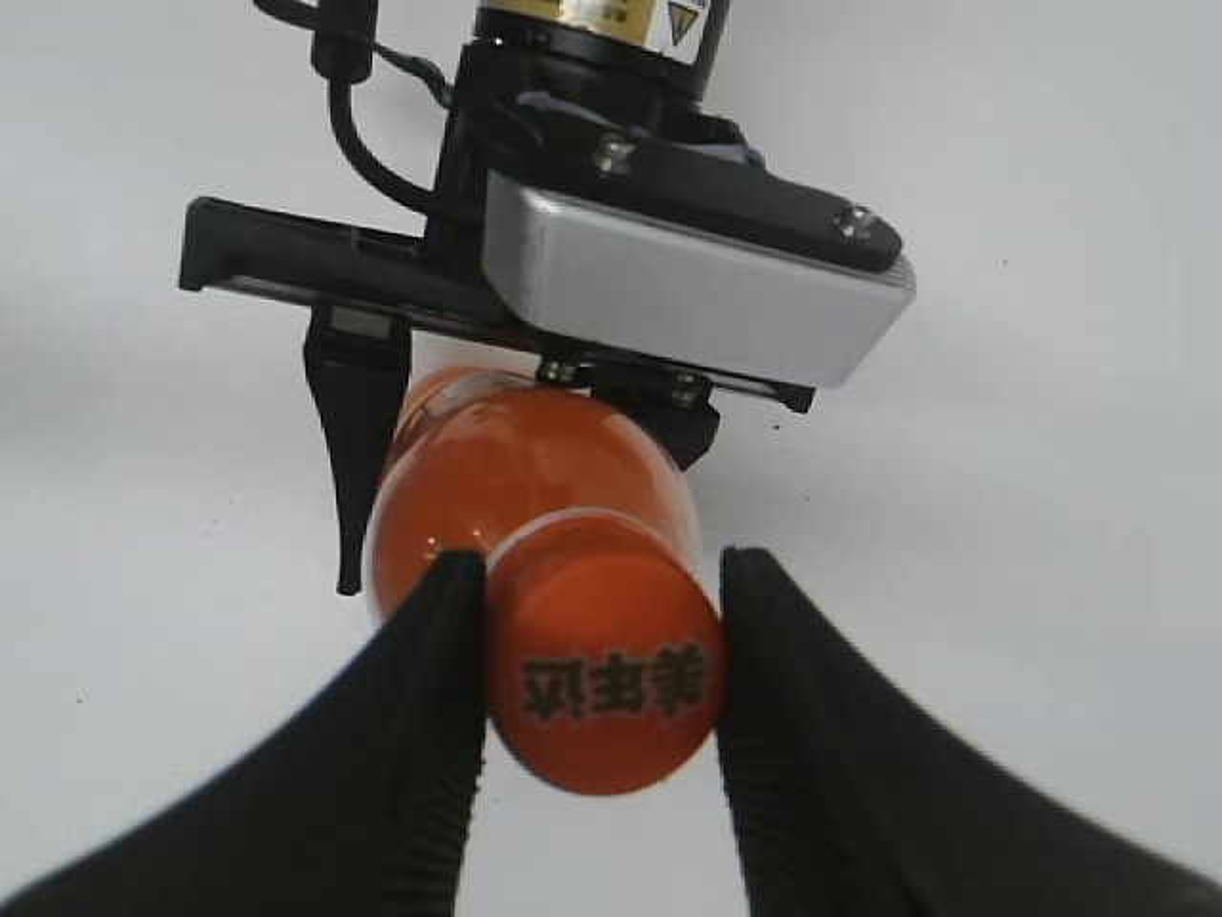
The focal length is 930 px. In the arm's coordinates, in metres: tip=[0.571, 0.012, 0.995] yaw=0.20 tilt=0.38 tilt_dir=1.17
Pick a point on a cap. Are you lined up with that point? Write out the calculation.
Cap: at (606, 677)
Going straight down, the gripper lands at: (606, 621)
Error right in the picture: about -0.003 m
Error up in the picture: about -0.001 m
Picture right, in the arm's axes = (cos(yaw), sin(yaw)) = (cos(0.20), sin(0.20)) = (0.980, 0.199)
Picture up, in the arm's axes = (-sin(yaw), cos(yaw)) = (-0.199, 0.980)
Move = error right * picture right + error up * picture up = -0.003 * (0.980, 0.199) + (-0.001) * (-0.199, 0.980) = (-0.003, -0.002) m
Target = tip + move = (0.571, 0.012) + (-0.003, -0.002) = (0.568, 0.010) m
Distance to move = sqrt((-0.003)^2 + (-0.002)^2) = 0.004 m
Lined up (within 0.02 m)? 0.004 < 0.02, so yes
